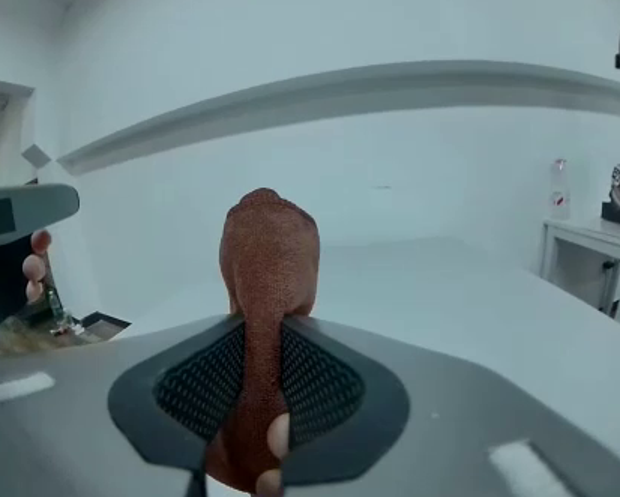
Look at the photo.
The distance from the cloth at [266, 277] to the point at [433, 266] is seventy centimetres.
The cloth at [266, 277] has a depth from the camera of eleven centimetres.
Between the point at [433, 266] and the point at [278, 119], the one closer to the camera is the point at [433, 266].
